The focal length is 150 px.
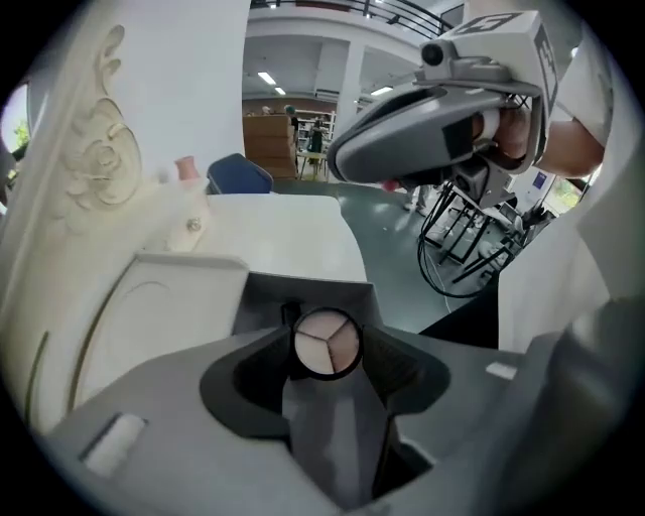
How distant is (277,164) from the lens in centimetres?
228.3

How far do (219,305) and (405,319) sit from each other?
1.331 meters

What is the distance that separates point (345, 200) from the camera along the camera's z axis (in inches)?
90.59

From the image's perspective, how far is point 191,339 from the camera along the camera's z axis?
7.7cm

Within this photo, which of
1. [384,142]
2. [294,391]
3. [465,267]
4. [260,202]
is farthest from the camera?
[465,267]

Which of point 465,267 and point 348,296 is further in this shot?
point 465,267

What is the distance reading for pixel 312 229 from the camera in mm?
304

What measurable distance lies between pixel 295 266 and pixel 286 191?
2304 millimetres

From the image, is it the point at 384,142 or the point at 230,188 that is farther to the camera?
the point at 230,188

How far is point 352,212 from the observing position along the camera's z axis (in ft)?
6.793

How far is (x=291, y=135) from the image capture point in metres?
2.115

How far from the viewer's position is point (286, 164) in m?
2.322

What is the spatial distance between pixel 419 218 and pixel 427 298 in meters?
1.638

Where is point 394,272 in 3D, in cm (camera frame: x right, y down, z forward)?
(69.4, 17.6, 141.4)

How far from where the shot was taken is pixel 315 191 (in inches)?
93.01

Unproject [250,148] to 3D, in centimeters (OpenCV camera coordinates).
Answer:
(-115.3, -167.2, 198.1)

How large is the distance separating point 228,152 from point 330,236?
0.647 meters

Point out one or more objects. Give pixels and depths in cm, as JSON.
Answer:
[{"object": "grey box", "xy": [264, 298], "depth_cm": 16.3}, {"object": "round black-rimmed compact", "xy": [327, 344], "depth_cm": 9.0}]
